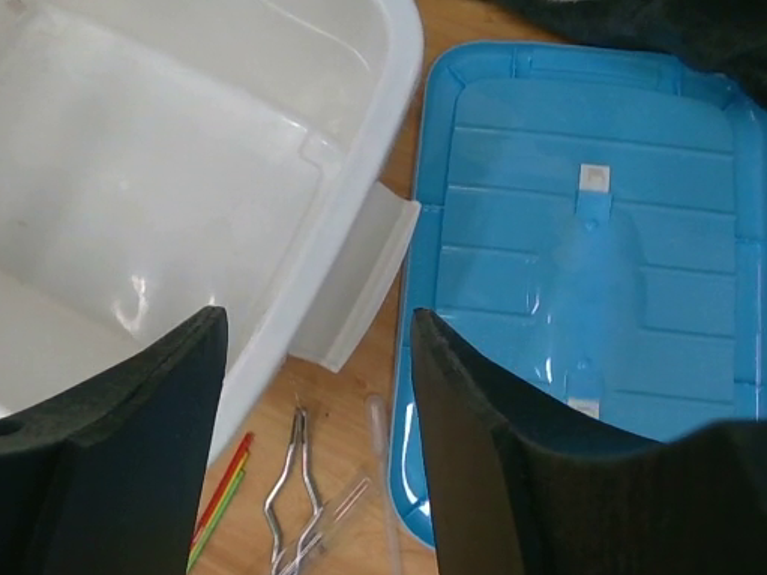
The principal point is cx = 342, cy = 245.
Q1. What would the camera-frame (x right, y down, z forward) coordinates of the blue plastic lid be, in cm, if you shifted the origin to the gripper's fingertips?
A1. [17.5, -2.0, 23.8]

